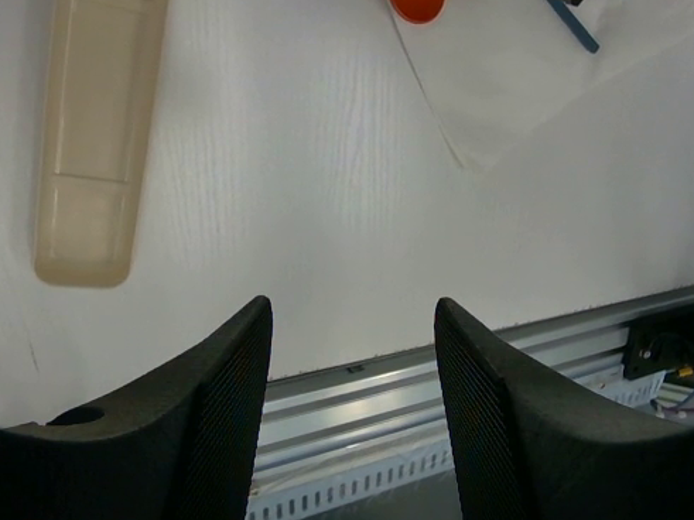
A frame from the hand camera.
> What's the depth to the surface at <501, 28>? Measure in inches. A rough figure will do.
14 inches.
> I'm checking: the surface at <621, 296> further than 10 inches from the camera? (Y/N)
Y.
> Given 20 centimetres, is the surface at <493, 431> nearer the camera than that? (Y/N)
Y.
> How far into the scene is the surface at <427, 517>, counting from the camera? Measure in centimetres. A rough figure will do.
Approximately 54 centimetres.
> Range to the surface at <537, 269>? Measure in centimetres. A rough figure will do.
Estimated at 46 centimetres.
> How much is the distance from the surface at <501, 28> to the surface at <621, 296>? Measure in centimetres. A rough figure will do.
Roughly 29 centimetres in a straight line.
